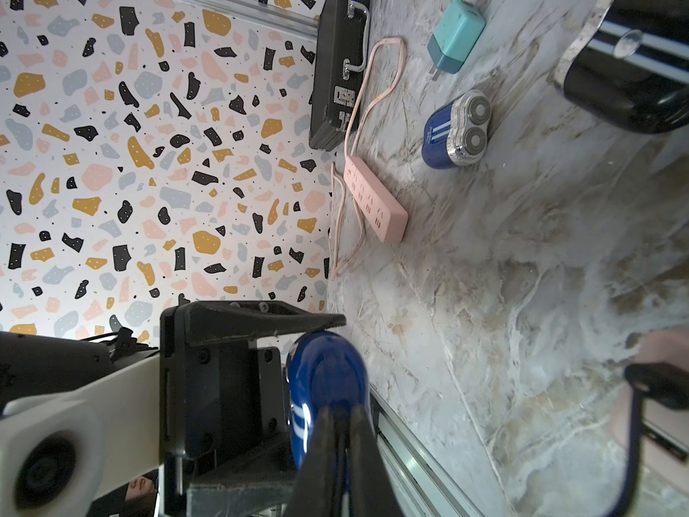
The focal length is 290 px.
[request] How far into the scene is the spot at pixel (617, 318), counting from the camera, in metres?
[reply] 0.158
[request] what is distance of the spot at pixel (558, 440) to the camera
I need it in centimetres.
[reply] 18.4
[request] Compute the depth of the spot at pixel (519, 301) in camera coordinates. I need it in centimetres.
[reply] 21.6
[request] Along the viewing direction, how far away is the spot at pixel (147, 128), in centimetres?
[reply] 66.8
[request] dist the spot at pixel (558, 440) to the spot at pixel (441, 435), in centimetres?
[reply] 12.6
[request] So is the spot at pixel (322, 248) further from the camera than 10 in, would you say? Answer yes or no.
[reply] yes
